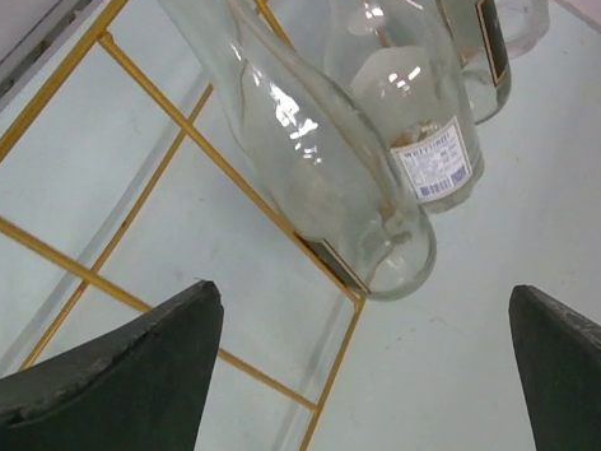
i need the depth for the point at [215, 305]
Use a full sentence. -> From where the picture was taken, the point at [215, 305] is about 0.150 m away.
Distance of the point at [89, 140] from camera < 0.2 m? -> no
Is the point at [503, 387] less than 1 m out from the lens? -> yes
What's the depth of the point at [434, 177] in this frame? Use a full sentence. -> From the lens, the point at [434, 177] is about 0.393 m away.
I'd like to know which is nearer the camera: the point at [541, 75] or the point at [520, 438]. Use a full sentence. -> Between the point at [520, 438] and the point at [541, 75], the nearer to the camera turns out to be the point at [520, 438].
I want to know how far the point at [438, 73] is from the camera. Use a full sentence. -> From the lens, the point at [438, 73] is about 0.348 m away.
Find the real distance, not the image one, between the point at [520, 438] and the point at [438, 73]. Use a full sentence. -> The actual distance between the point at [520, 438] and the point at [438, 73] is close to 0.309 m.
In three-dimensional space, how far apart are the point at [434, 177] and the point at [541, 75]? Use a full sentence. -> Going straight from the point at [434, 177] to the point at [541, 75] covers 0.251 m.
